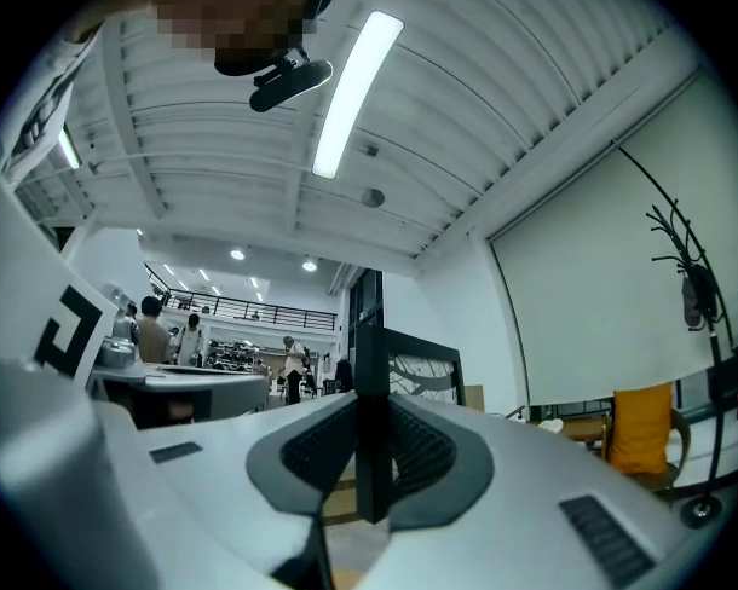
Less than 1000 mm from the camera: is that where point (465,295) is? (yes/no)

no

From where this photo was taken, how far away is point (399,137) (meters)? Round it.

Estimated at 1.29 m.

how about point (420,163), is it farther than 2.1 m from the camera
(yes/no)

no

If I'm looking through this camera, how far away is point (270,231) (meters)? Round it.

Roughly 2.02 m from the viewpoint.

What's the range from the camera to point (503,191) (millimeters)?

It's roughly 1468 mm from the lens.

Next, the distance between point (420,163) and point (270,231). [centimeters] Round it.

About 183 cm apart.

